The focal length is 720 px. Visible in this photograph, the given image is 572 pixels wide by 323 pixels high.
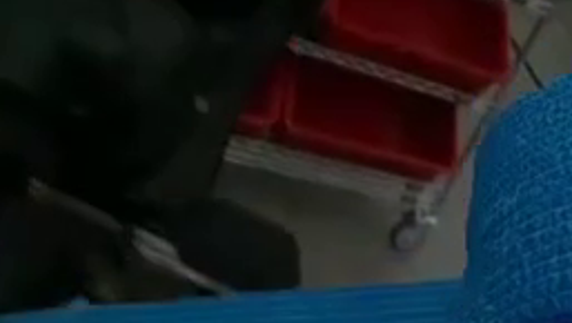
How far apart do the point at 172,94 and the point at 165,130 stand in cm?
1.4

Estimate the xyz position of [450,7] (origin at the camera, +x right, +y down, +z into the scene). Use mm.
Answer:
(493, -461, 2139)

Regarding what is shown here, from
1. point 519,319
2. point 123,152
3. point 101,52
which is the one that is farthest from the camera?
point 123,152

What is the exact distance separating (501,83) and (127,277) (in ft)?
6.466

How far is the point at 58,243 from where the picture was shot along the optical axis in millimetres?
248

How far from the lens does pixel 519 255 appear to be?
9.2 centimetres

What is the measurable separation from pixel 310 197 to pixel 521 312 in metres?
2.340

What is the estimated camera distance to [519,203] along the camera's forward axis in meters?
0.100

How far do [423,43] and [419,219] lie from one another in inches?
22.55

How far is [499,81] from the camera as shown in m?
2.066

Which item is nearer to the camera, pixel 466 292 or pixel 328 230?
pixel 466 292

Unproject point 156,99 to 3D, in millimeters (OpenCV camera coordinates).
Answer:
(-37, -18, 233)

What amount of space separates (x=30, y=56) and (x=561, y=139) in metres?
0.163

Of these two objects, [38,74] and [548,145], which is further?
[38,74]

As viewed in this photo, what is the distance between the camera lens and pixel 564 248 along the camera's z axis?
0.088 metres

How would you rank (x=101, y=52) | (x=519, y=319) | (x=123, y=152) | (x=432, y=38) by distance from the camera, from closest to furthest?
(x=519, y=319)
(x=101, y=52)
(x=123, y=152)
(x=432, y=38)

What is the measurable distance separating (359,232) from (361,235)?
1.1 cm

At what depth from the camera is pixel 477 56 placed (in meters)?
2.075

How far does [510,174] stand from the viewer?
106mm

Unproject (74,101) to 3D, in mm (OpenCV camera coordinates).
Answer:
(-59, -17, 231)

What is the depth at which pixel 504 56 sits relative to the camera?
2.068 metres

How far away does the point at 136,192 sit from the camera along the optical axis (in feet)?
0.840
